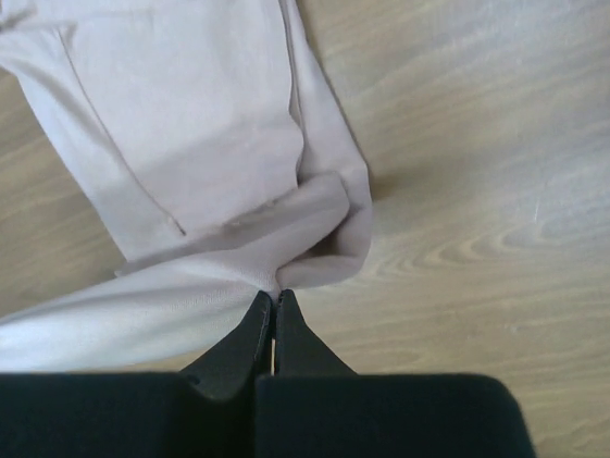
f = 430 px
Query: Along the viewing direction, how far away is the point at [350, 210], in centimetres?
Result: 30.4 cm
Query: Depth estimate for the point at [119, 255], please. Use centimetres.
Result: 38.8 cm
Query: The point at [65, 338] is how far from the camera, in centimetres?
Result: 20.8 cm
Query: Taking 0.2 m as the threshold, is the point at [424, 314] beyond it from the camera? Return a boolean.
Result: true
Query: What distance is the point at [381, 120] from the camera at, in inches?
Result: 11.3 in
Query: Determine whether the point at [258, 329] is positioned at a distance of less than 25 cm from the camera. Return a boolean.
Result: true
